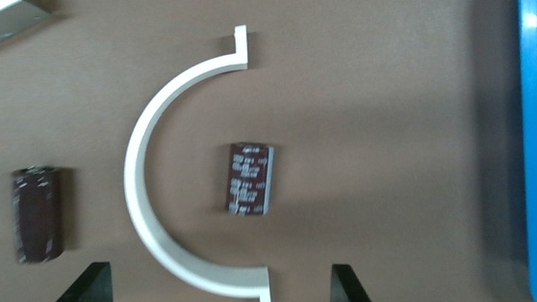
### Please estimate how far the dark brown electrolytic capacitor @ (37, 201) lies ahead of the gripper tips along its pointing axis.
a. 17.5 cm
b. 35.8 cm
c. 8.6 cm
c

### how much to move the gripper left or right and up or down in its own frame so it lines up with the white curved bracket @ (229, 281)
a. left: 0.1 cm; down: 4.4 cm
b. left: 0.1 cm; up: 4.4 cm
a

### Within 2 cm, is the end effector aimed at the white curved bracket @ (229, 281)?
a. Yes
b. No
b

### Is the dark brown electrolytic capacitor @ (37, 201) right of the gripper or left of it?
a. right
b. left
b

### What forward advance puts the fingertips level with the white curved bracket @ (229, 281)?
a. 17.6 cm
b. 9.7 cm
b

